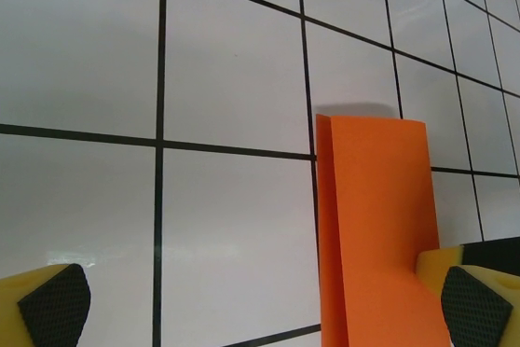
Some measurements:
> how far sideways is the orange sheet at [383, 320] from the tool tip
7.6 centimeters right.
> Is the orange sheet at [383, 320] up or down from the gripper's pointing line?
Down.
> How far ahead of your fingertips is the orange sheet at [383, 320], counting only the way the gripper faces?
9.0 centimeters.
